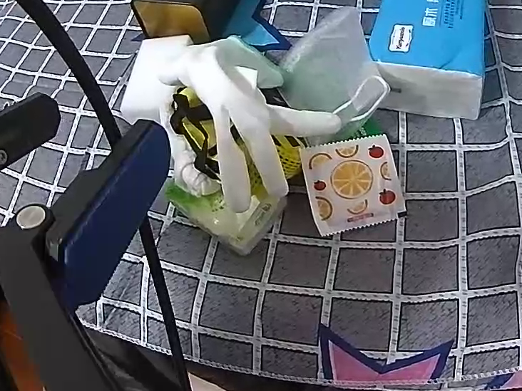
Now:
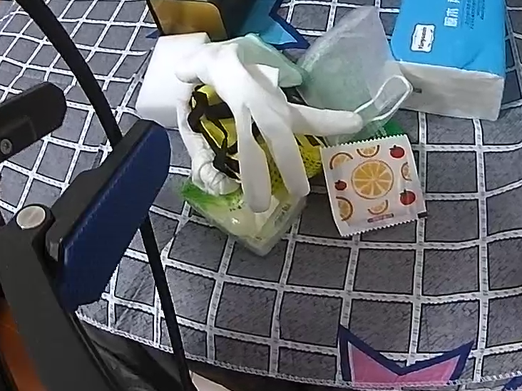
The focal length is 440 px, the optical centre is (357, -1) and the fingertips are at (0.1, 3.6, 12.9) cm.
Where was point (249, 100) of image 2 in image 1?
[228, 102]
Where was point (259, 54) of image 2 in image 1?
[240, 56]
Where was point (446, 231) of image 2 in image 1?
[426, 230]
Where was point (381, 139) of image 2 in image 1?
[360, 139]
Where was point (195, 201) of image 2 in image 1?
[178, 202]
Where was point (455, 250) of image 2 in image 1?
[434, 249]
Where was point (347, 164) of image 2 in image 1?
[326, 164]
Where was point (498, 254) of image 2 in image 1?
[478, 253]
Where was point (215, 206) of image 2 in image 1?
[198, 207]
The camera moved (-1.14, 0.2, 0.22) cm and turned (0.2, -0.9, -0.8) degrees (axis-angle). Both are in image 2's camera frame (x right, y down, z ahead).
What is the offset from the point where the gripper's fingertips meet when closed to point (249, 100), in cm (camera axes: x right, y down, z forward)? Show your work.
In image 1: (228, 102)
Lens distortion: too large to triangulate
Depth ≈ 26.2 cm
Right of the camera ≈ -6.7 cm
Down from the camera ≈ 6.3 cm
Offset = (right, down, depth) - fingertips = (-6.7, 6.3, 26.2) - (0.1, 3.6, 12.9) = (-6.8, 2.7, 13.3) cm
Between the fingers? no
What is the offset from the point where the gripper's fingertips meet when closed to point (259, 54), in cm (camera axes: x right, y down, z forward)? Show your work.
In image 1: (240, 56)
Lens distortion: too large to triangulate
Depth ≈ 32.7 cm
Right of the camera ≈ -7.5 cm
Down from the camera ≈ 4.2 cm
Offset = (right, down, depth) - fingertips = (-7.5, 4.2, 32.7) - (0.1, 3.6, 12.9) = (-7.6, 0.6, 19.8) cm
Between the fingers? no
